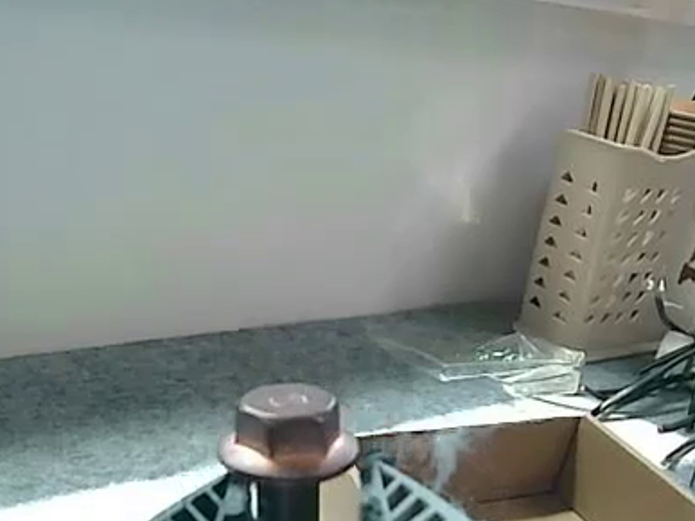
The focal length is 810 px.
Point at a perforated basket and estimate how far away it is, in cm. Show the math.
Location: (633, 216)
Opposite edges: (608, 355), (659, 155)
Size in pixels = √((659 − 608)² + (355 − 155)²) = 206 px
Real size ≈ 15.2 cm
Distance = focal length × real size / size in pixels = 810 × 15.2 / 206 = 59.8 cm
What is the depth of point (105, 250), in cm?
49.5
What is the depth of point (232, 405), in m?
0.476
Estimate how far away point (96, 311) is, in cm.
50.9
